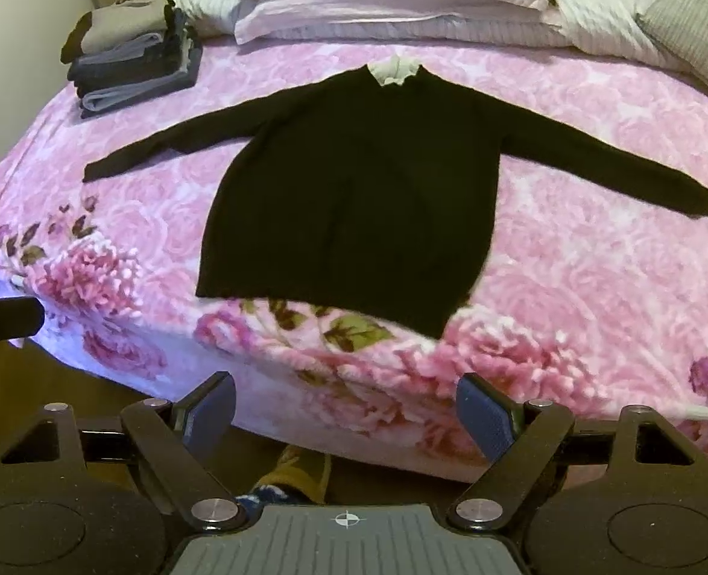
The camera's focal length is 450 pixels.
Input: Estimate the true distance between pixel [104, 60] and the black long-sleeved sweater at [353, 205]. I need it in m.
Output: About 0.726 m.
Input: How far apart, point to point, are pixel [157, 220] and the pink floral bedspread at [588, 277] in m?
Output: About 0.659 m.
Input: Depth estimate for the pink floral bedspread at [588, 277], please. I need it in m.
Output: About 0.528 m.
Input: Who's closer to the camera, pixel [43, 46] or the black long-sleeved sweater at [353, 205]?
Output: The black long-sleeved sweater at [353, 205].
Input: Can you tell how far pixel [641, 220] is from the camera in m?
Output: About 0.569 m.
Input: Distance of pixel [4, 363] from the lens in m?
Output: About 1.173 m.
